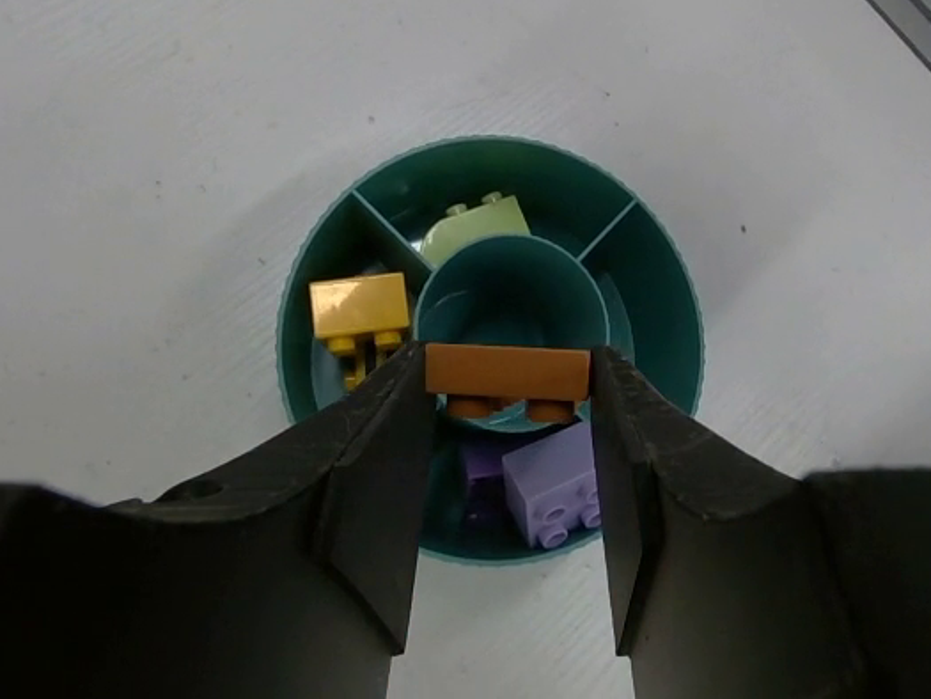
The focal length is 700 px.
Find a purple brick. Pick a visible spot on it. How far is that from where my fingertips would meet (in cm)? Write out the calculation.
Where the fingertips would meet: pixel (509, 358), depth: about 14.9 cm
Purple brick: pixel (550, 476), depth: about 22.2 cm
Forward = object depth - fingertip depth = 22.2 - 14.9 = 7.3 cm
Right of the fingertips: about 1.0 cm
Down from the fingertips: about 4.5 cm
Total distance = sqrt(forward^2 + right^2 + down^2) = sqrt(7.3^2 + 1.0^2 + 4.5^2) = 8.6 cm
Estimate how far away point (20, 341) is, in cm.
29.2
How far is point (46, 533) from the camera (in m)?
0.037
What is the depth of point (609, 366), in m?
0.125
